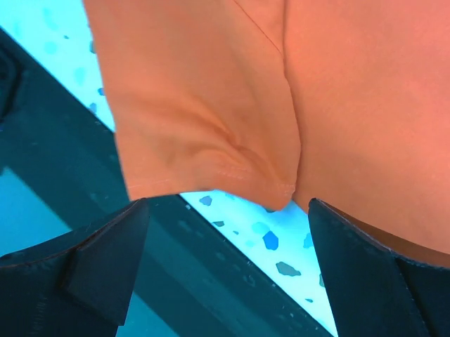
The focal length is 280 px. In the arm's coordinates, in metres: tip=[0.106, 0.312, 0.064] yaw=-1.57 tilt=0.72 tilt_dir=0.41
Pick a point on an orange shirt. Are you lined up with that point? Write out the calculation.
Orange shirt: pixel (269, 102)
Where the gripper would land if it went straight down: (251, 184)
Offset right in the picture ≈ 0.011 m
Offset up in the picture ≈ 0.055 m
Picture right, in the arm's axes = (cos(yaw), sin(yaw)) = (cos(-1.57), sin(-1.57)) = (0.001, -1.000)
Picture up, in the arm's axes = (-sin(yaw), cos(yaw)) = (1.000, 0.001)
Move = offset right * picture right + offset up * picture up = 0.011 * (0.001, -1.000) + 0.055 * (1.000, 0.001) = (0.055, -0.011) m
Goal = tip + move = (0.106, 0.312) + (0.055, -0.011) = (0.161, 0.301) m
Distance to move = sqrt(0.055^2 + (-0.011)^2) = 0.056 m
Lined up (within 0.02 m)? 0.056 >= 0.02, so no
